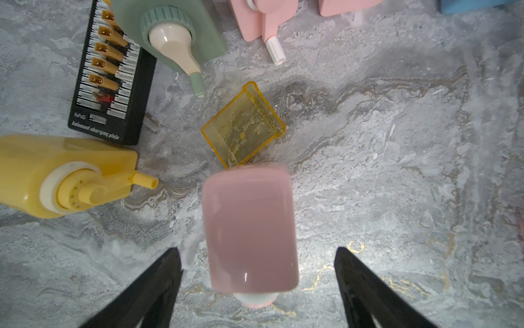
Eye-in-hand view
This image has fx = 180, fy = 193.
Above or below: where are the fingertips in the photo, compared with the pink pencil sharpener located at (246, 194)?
below
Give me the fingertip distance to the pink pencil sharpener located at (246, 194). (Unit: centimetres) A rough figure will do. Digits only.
3
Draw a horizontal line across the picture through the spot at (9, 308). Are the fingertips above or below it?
above
